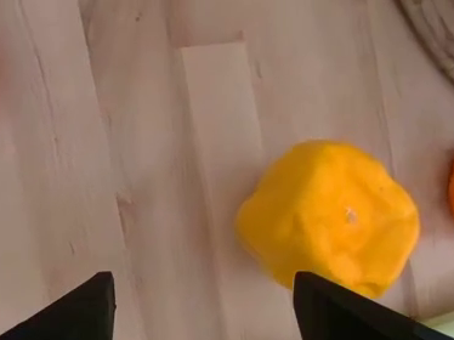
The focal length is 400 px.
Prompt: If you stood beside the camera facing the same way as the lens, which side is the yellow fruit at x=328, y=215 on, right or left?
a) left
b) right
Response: b)

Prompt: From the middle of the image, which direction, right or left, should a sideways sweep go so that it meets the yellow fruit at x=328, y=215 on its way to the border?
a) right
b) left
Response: a)

